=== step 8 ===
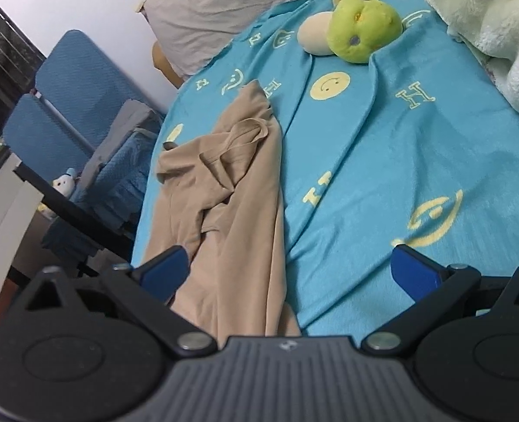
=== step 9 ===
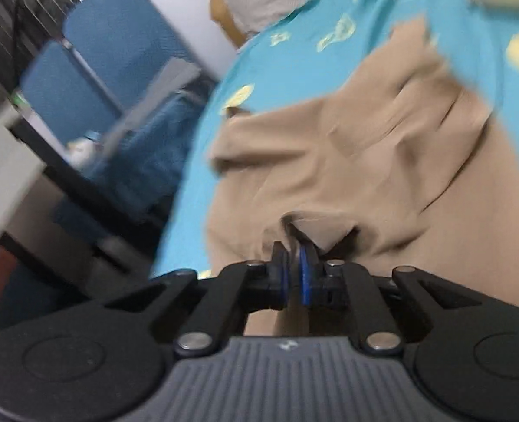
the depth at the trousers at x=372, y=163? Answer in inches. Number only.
6.8
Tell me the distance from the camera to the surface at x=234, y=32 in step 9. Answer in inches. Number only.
33.6
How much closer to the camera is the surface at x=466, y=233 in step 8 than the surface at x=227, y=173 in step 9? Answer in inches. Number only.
3.0
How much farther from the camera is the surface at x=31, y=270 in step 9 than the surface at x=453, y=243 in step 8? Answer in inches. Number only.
35.2
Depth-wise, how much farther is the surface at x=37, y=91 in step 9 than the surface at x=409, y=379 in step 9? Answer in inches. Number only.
43.0
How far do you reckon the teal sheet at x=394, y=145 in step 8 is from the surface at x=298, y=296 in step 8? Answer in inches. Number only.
7.1
